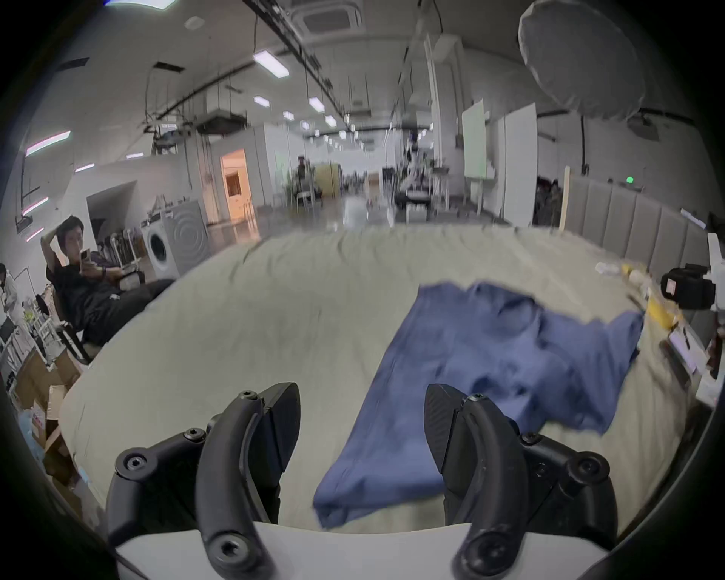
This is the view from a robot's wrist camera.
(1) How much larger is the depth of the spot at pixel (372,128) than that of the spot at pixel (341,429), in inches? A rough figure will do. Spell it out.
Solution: Two hundred twenty-six inches.
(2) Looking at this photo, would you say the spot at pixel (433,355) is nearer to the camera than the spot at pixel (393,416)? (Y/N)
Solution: N.
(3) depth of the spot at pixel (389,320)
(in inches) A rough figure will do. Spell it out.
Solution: Fifteen inches.
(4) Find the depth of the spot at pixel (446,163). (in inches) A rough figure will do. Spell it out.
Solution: One hundred eighty-seven inches.
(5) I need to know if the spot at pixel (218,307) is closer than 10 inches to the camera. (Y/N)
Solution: N.
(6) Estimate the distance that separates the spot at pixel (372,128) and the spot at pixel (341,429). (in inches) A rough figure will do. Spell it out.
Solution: Three hundred seventeen inches.
